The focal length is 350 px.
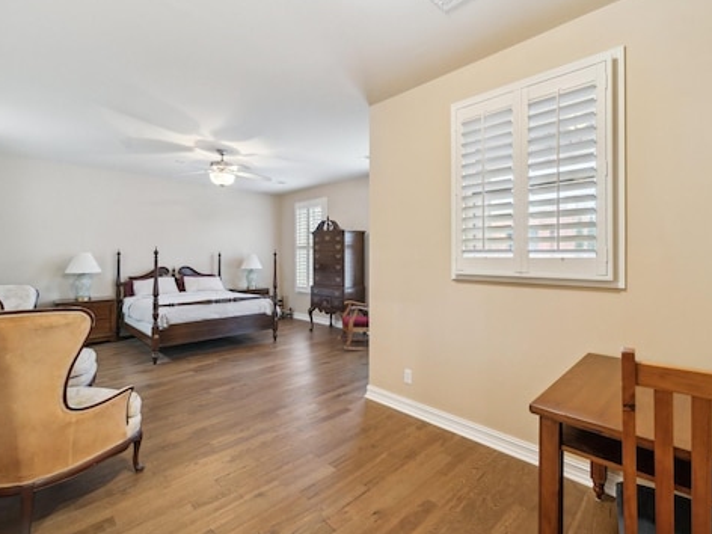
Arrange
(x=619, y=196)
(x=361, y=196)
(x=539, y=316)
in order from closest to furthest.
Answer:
(x=619, y=196) → (x=539, y=316) → (x=361, y=196)

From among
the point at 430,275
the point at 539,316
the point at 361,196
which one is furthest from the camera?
the point at 361,196

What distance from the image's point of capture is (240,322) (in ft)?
16.8

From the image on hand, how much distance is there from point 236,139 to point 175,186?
9.73 feet

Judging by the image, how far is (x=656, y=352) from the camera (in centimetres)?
162

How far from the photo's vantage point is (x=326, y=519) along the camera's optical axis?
5.65 ft

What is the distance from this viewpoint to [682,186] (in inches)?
60.5

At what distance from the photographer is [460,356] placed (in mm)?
2463

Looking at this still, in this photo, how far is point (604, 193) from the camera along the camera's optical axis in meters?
1.72

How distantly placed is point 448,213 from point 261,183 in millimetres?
4834

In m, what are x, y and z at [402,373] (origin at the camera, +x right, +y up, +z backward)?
(0.41, -0.89, -2.88)

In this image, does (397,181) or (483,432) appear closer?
(483,432)

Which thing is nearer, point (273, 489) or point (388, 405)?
point (273, 489)

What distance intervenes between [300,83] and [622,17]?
220cm

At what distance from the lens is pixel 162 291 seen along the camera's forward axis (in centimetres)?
593

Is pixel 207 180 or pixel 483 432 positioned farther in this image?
pixel 207 180

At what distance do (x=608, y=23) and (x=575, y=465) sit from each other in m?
2.52

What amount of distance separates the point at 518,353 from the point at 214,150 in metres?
4.37

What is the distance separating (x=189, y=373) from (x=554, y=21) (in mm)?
4458

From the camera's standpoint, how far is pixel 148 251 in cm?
638

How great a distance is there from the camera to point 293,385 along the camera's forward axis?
3528 millimetres

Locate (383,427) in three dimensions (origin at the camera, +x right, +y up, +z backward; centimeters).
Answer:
(23, -121, -260)

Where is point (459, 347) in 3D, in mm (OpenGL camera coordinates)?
(780, -591, -2475)
